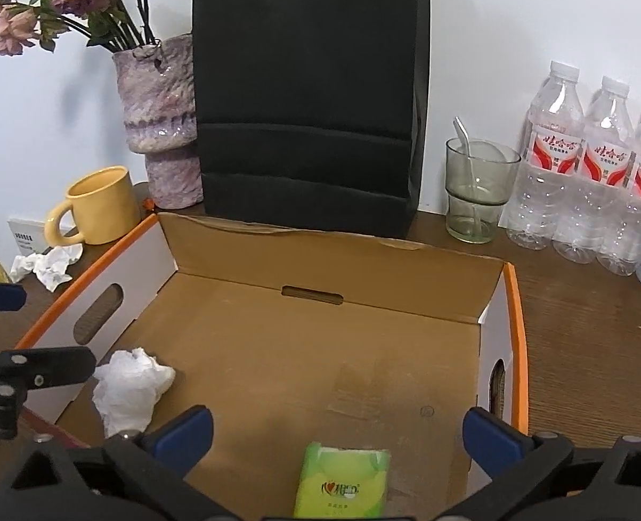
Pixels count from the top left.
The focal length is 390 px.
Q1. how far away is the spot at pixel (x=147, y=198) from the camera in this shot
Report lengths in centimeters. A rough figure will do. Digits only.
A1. 55

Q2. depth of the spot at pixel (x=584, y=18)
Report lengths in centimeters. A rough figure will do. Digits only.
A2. 31

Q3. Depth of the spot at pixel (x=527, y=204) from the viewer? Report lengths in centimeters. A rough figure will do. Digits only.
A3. 41

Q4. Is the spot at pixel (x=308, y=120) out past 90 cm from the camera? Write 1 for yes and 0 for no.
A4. 0

